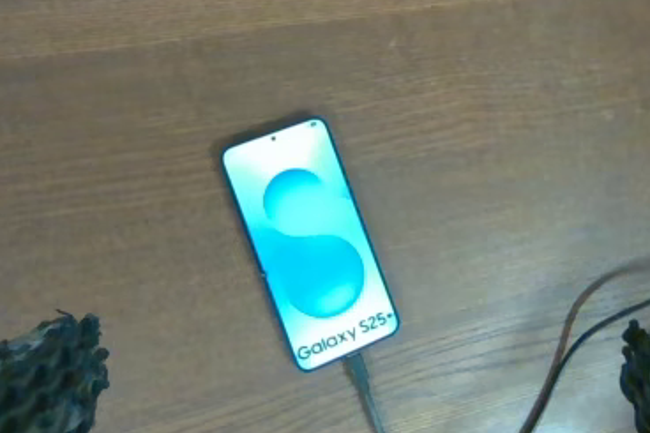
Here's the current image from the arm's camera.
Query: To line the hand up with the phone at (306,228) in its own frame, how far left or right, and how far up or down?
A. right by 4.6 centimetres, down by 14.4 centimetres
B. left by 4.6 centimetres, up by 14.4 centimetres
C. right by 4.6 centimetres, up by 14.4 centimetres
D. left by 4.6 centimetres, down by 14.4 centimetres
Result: D. left by 4.6 centimetres, down by 14.4 centimetres
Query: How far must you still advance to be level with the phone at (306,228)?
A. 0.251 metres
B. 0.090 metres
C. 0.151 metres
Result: A. 0.251 metres
